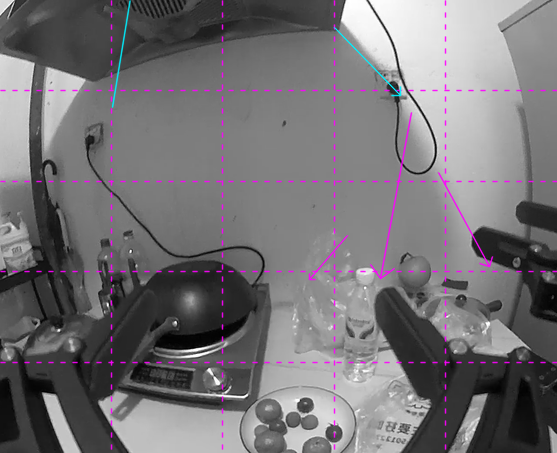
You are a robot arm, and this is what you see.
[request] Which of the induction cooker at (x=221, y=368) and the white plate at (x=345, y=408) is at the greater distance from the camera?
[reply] The induction cooker
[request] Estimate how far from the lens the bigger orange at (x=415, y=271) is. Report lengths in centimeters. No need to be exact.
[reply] 64 cm
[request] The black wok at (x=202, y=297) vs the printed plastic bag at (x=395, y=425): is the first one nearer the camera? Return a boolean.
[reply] False
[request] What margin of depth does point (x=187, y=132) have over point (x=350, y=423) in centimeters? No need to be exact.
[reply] 42 cm
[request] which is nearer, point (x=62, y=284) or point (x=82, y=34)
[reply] Point (x=82, y=34)
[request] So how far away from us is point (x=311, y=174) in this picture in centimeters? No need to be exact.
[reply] 73 cm
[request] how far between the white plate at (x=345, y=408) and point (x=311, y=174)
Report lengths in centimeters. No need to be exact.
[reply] 59 cm
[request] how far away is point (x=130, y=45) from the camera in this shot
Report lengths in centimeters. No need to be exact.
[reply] 62 cm
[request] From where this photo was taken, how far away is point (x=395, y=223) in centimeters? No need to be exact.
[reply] 74 cm
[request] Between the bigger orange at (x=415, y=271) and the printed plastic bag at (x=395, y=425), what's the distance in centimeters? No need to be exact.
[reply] 43 cm
